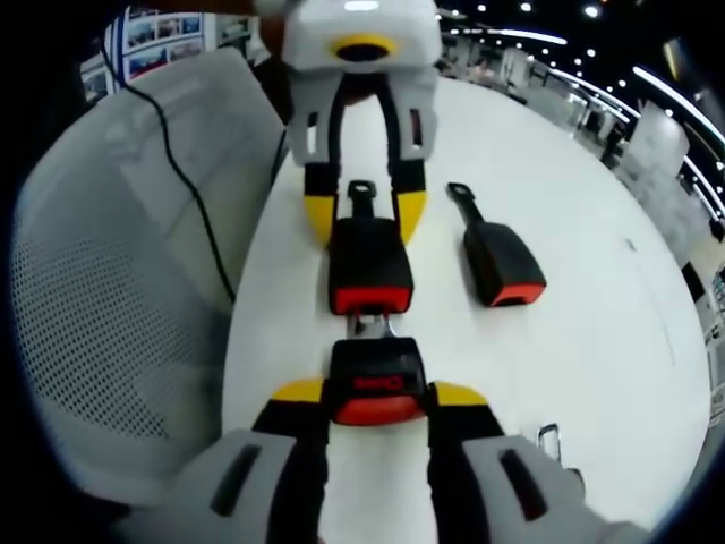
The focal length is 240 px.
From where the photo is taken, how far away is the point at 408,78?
101 millimetres

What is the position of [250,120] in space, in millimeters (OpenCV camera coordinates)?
(-146, -192, 221)

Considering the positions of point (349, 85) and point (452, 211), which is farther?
point (452, 211)

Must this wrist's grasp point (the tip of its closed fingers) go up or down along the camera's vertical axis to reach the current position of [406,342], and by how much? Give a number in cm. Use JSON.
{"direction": "up", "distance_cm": 2.7}

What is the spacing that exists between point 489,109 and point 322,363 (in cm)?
92.4

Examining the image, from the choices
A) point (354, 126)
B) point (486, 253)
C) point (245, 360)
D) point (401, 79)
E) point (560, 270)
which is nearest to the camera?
point (401, 79)

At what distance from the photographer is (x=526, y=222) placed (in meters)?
0.23

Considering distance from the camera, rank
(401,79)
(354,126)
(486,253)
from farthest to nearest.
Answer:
(354,126) → (486,253) → (401,79)

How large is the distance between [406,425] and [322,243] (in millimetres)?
144

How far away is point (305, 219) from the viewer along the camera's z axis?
20.3 centimetres

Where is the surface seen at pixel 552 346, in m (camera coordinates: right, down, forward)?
(0.145, 0.055, 0.144)

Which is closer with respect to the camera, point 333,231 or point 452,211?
point 333,231

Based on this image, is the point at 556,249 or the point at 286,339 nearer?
the point at 286,339

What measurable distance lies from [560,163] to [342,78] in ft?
1.94

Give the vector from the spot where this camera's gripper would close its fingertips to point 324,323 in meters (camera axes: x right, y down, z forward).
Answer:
(-0.033, -0.032, 0.023)

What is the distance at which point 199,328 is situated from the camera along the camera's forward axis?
0.467 feet

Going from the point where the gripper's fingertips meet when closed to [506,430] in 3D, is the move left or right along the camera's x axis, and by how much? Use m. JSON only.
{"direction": "right", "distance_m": 0.083}

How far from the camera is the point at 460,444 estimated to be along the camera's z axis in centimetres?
5.7

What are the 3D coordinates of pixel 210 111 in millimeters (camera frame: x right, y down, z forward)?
(-155, -160, 150)

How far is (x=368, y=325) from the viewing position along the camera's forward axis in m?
0.14

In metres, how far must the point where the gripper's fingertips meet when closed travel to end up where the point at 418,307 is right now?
0.06

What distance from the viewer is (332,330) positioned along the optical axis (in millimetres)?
147

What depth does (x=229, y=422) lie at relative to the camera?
10.5cm

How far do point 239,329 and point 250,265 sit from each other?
0.05 metres

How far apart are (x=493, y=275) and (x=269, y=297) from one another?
0.15 m

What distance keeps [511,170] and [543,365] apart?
1.006 feet

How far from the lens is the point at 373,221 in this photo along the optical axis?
17.0cm
